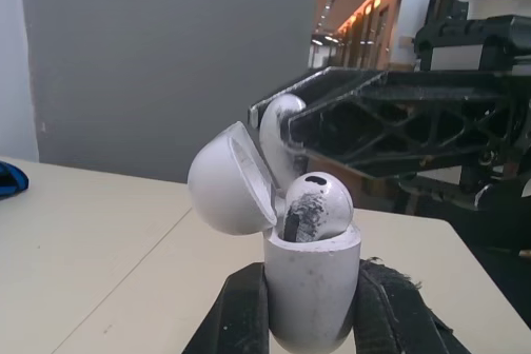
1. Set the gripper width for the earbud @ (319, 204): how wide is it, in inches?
About 0.5 inches across.
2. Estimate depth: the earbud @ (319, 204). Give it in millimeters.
Close to 80 millimeters.
